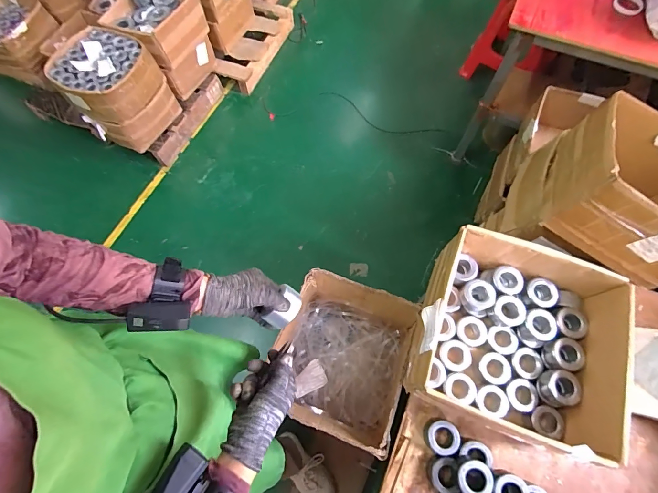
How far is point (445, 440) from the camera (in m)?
0.654
